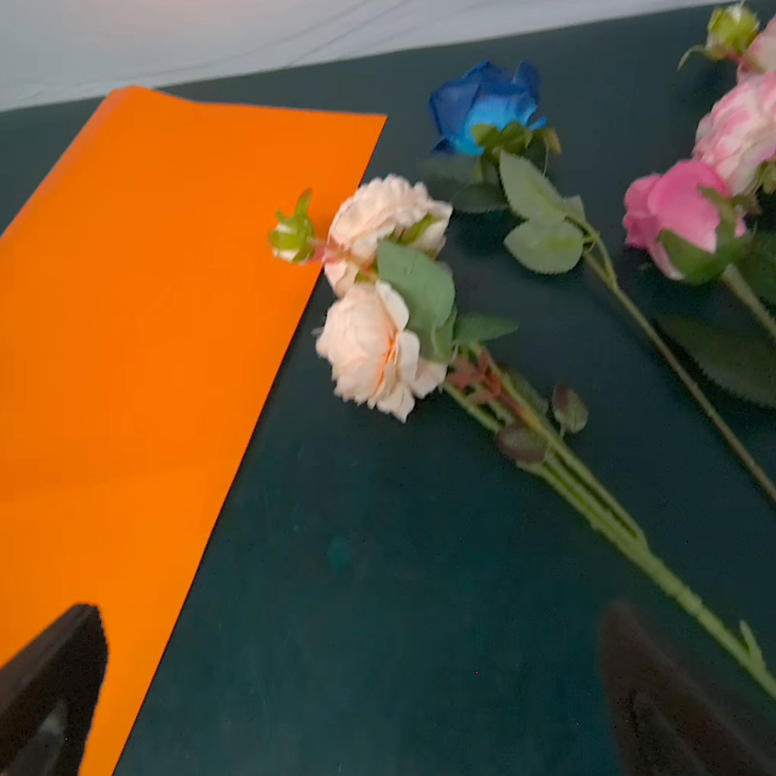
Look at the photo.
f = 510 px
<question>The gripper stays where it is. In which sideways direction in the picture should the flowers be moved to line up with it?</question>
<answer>left</answer>
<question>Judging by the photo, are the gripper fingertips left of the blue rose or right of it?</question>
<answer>left</answer>
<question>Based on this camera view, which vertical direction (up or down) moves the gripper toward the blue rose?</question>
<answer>up</answer>
